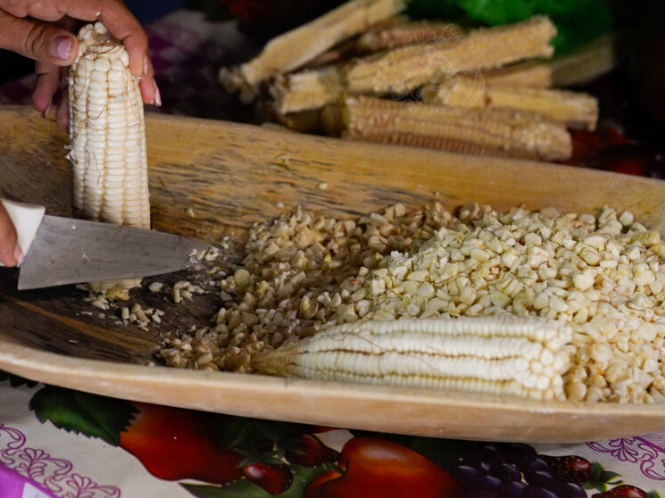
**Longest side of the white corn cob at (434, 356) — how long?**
roughly 17.9 cm

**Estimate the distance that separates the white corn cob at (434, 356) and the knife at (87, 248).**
roughly 23.6 cm

